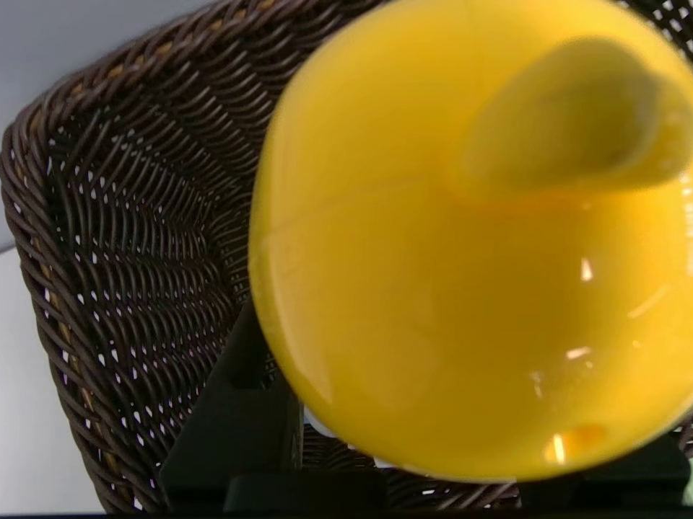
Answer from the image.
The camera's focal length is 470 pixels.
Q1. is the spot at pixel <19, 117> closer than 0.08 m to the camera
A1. No.

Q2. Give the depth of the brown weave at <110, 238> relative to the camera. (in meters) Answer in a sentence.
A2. It's about 0.194 m away.

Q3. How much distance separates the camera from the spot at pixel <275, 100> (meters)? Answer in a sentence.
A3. That's 0.207 m.

